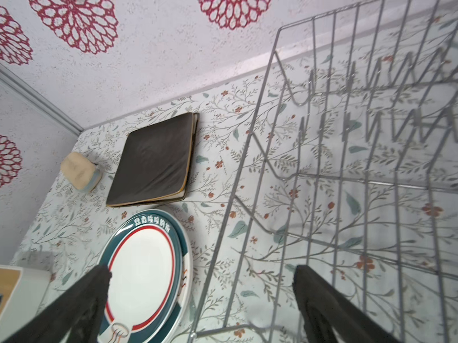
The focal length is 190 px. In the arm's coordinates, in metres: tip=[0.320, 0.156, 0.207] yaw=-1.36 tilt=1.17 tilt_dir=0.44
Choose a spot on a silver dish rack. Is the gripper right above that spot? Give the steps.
Silver dish rack: at (415, 68)
Where the gripper would land: (275, 302)
Gap right in the image ≈ 0.271 m
Gap up in the image ≈ 0.271 m
Image right, in the arm's axes = (cos(yaw), sin(yaw)) = (cos(-1.36), sin(-1.36)) = (0.209, -0.978)
Image up, in the arm's axes = (-sin(yaw), cos(yaw)) = (0.978, 0.209)
Move = gap right × image right + gap up × image up = 0.271 × (0.209, -0.978) + 0.271 × (0.978, 0.209) = (0.322, -0.208) m
New position = tip + move = (0.320, 0.156) + (0.322, -0.208) = (0.642, -0.052) m
Distance to move = √(0.322² + (-0.208)²) = 0.383 m
Lined up (within 0.02 m)? 0.383 ≥ 0.02, so no
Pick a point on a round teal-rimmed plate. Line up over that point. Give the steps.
Round teal-rimmed plate: at (140, 256)
Where the gripper would land: (275, 302)
Gap right in the image ≈ -0.220 m
Gap up in the image ≈ 0.073 m
Image right, in the arm's axes = (cos(yaw), sin(yaw)) = (cos(-1.36), sin(-1.36)) = (0.209, -0.978)
Image up, in the arm's axes = (-sin(yaw), cos(yaw)) = (0.978, 0.209)
Move = gap right × image right + gap up × image up = -0.220 × (0.209, -0.978) + 0.073 × (0.978, 0.209) = (0.025, 0.230) m
New position = tip + move = (0.320, 0.156) + (0.025, 0.230) = (0.345, 0.386) m
Distance to move = √(0.025² + 0.230²) = 0.231 m
Lined up before the move (within 0.02 m)? 0.231 ≥ 0.02, so no
